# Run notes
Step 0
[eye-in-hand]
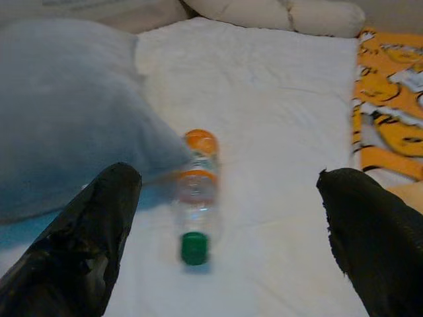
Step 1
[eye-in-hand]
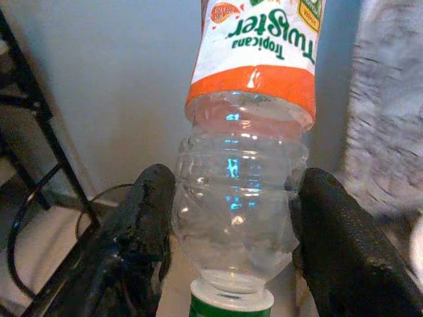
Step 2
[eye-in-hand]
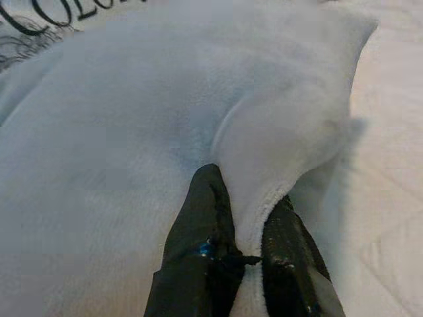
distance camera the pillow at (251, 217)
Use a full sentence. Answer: The pillow at (251, 217) has a depth from the camera of 0.066m.
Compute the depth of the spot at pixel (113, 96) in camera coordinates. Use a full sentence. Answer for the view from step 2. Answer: The spot at pixel (113, 96) is at a depth of 0.117m.
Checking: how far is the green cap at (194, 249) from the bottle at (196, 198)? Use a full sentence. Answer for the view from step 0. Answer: The segment joining the green cap at (194, 249) and the bottle at (196, 198) has a length of 0.068m.
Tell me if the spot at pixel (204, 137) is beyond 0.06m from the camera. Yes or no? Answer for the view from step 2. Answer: Yes.
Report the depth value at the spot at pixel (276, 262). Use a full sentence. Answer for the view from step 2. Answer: The depth at the spot at pixel (276, 262) is 0.058m.
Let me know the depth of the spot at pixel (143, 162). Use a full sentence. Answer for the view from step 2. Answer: The spot at pixel (143, 162) sits 0.104m from the camera.
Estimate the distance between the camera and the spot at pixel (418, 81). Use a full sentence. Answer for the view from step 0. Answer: Seen from the camera, the spot at pixel (418, 81) lies at a depth of 0.655m.
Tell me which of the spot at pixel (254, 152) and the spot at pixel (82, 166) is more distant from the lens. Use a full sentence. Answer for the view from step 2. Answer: Of the pair the spot at pixel (254, 152) and the spot at pixel (82, 166), the one farther out is the spot at pixel (82, 166).
